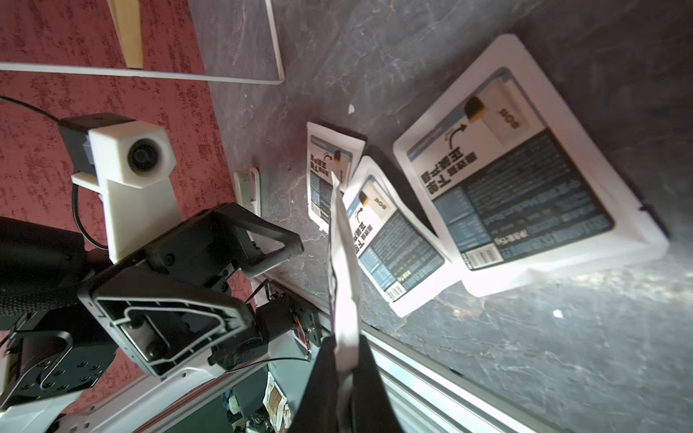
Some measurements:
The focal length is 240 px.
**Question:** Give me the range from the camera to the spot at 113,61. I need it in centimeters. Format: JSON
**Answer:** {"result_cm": 55.4}

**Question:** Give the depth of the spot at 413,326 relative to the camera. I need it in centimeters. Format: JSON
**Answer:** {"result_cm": 24.2}

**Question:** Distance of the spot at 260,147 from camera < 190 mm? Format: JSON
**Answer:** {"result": false}

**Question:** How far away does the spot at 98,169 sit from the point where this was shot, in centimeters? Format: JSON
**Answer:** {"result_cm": 13.7}

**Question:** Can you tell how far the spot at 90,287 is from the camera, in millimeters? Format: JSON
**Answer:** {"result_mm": 139}

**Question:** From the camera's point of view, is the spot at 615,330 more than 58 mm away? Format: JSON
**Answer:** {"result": true}

